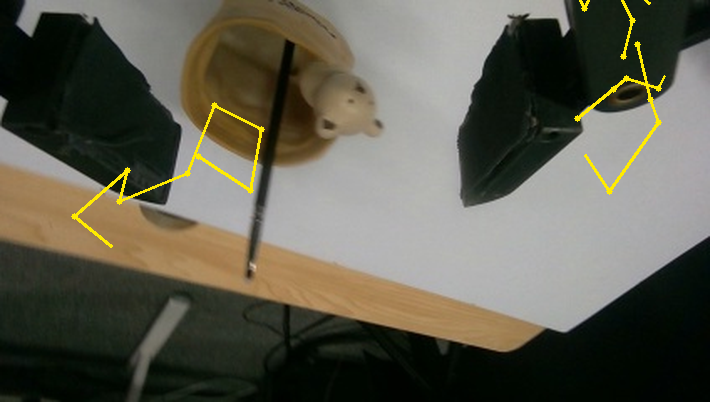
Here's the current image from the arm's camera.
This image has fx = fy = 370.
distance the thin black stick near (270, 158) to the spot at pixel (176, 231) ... 7 in
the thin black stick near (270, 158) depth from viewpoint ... 7 in
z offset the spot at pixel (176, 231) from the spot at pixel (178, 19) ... 5 in
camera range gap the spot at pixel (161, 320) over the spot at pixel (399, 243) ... 37 in
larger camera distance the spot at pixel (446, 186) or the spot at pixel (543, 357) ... the spot at pixel (543, 357)
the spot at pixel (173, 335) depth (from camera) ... 55 in
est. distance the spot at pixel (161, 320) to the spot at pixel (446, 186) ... 52 in
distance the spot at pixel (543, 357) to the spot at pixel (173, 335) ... 52 in
